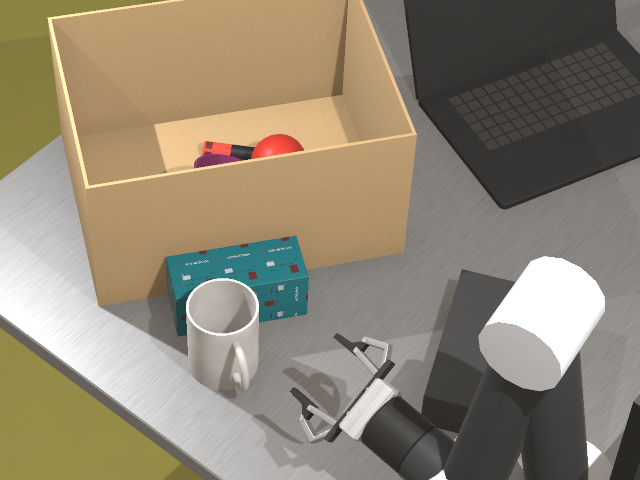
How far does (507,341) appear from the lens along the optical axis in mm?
1581

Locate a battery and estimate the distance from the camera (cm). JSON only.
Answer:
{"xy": [228, 150], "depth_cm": 225.0}

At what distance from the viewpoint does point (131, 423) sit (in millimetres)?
2013

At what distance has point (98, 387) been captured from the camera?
2.018 m

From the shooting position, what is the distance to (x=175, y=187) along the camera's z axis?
6.454ft

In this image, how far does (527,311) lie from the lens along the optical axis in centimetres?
156.7

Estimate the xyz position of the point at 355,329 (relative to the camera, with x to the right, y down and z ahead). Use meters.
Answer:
(0.044, 0.112, 2.088)

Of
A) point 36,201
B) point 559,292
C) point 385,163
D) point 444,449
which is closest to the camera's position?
point 559,292

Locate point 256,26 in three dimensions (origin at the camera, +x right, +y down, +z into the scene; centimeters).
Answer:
(-8.4, -28.3, 221.3)

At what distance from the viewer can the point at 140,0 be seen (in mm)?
3659

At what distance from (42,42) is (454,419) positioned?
1.869 meters

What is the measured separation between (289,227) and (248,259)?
0.219 feet

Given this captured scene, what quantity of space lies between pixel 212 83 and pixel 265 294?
0.367 metres

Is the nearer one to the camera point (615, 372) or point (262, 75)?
point (615, 372)

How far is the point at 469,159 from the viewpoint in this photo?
2.268 meters

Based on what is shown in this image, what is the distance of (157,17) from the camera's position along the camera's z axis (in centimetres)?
215.8

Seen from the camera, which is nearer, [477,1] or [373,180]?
[373,180]

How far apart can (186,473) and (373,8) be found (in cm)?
90.0

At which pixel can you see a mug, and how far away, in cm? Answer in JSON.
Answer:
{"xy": [226, 350], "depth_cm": 196.1}
